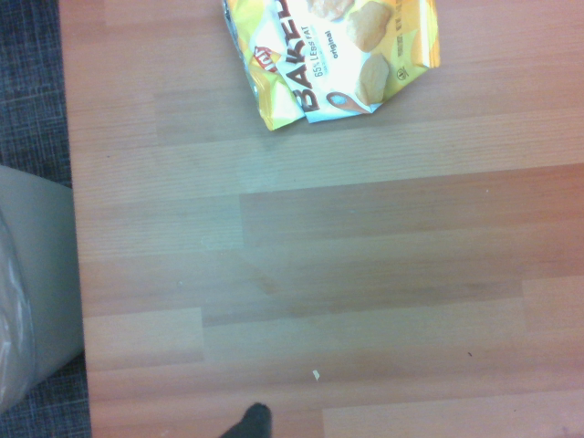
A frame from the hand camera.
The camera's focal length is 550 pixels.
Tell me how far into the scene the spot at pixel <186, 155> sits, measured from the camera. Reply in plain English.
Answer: From the lens, the spot at pixel <186, 155> is about 44.4 centimeters away.
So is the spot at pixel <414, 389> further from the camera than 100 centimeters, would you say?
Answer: nope
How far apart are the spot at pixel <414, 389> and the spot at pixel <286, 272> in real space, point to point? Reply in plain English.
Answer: In the real scene, the spot at pixel <414, 389> and the spot at pixel <286, 272> are separated by 13.6 centimeters, point to point.
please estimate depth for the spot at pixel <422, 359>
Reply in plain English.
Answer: From the viewpoint of this photo, the spot at pixel <422, 359> is 44.0 centimeters away.
